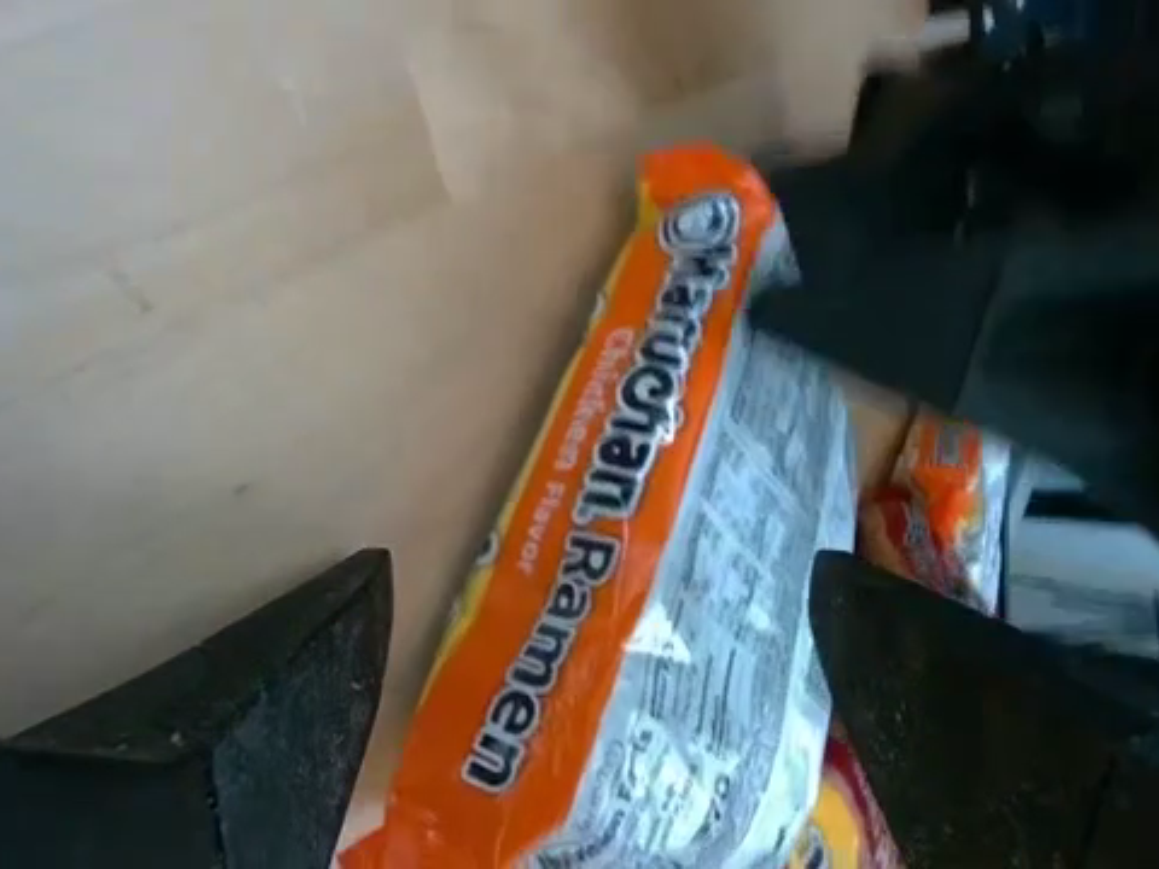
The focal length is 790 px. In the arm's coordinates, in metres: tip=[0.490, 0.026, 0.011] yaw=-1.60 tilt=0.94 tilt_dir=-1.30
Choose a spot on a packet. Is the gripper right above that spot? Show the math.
Packet: pixel (641, 532)
Where the gripper would land: (558, 571)
Offset right in the picture ≈ 0.012 m
Offset up in the picture ≈ 0.004 m
Picture right, in the arm's axes = (cos(yaw), sin(yaw)) = (cos(-1.60), sin(-1.60)) = (-0.029, -1.000)
Picture up, in the arm's axes = (-sin(yaw), cos(yaw)) = (1.000, -0.029)
Move = offset right × picture right + offset up × picture up = 0.012 × (-0.029, -1.000) + 0.004 × (1.000, -0.029) = (0.004, -0.012) m
Goal = tip + move = (0.490, 0.026) + (0.004, -0.012) = (0.494, 0.014) m
Length of the move = √(0.004² + (-0.012)²) = 0.013 m
Lined up (within 0.02 m)? 0.013 < 0.02, so yes
